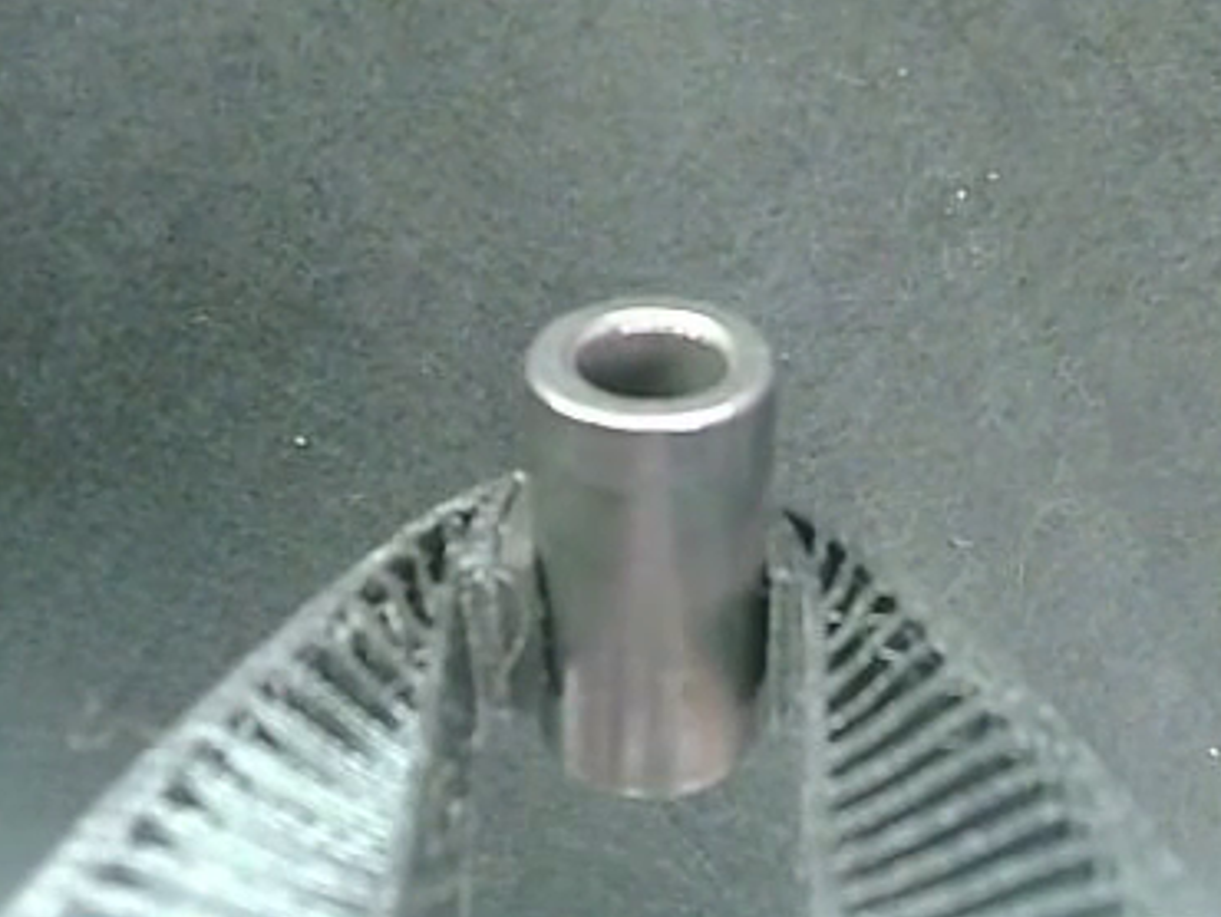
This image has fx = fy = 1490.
Q1. Check whether the sleeve measures more than 3 cm from side to side. Write 1 for yes and 0 for no.
A1. 0

Q2. Give me the range from the camera to the sleeve. Give it in cm. Digits only.
A2. 12.0

Q3. real length of the sleeve in cm? Digits only.
A3. 4.3

